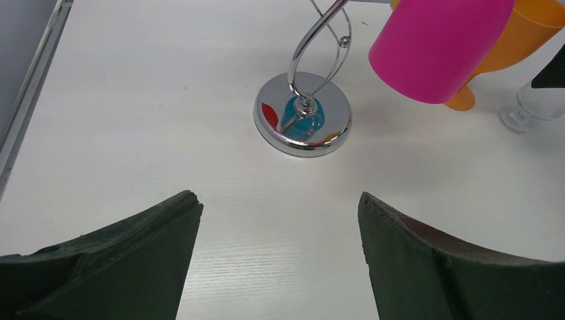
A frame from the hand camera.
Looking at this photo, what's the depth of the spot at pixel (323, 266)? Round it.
34 cm.
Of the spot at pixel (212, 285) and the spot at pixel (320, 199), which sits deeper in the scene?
The spot at pixel (320, 199).
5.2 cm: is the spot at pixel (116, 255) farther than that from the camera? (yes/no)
Yes.
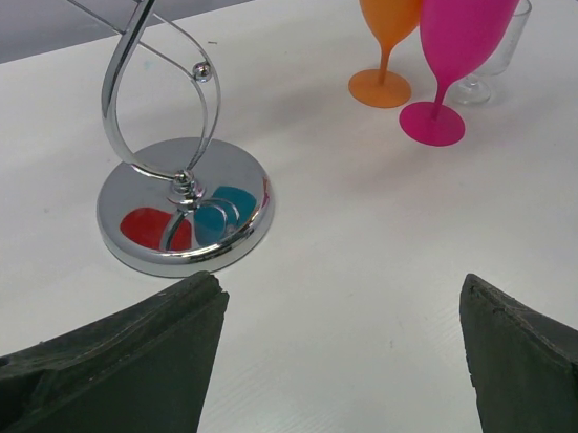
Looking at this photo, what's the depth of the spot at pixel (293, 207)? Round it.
42 cm.
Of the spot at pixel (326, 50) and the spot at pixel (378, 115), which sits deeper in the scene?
The spot at pixel (326, 50).
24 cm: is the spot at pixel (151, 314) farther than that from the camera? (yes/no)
No.
